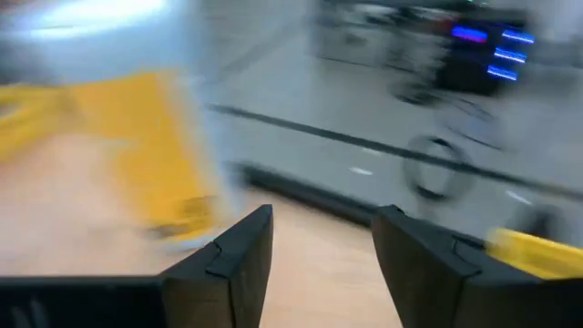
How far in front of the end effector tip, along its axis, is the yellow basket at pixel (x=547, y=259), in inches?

3.2 in

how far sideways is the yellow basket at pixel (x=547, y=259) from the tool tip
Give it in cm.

right: 17.7 cm

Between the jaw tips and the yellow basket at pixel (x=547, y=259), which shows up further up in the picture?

the jaw tips

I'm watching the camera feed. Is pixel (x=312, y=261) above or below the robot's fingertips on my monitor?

below

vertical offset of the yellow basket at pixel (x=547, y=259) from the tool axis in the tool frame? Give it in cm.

down: 8.4 cm

